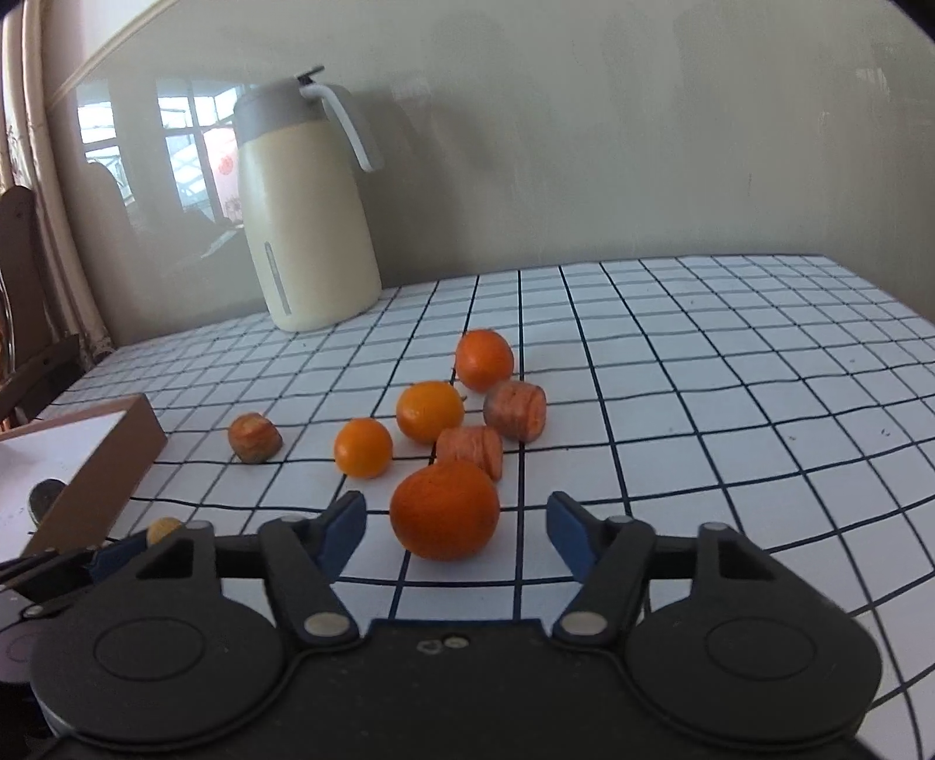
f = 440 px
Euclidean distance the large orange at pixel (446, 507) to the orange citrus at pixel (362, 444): 0.077 meters.
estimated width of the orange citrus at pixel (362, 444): 0.031 meters.
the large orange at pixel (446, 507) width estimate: 0.042 meters.
